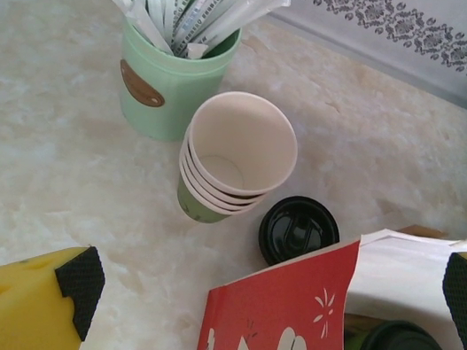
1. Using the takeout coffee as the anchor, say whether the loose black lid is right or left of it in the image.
Left.
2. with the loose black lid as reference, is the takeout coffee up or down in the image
Down.
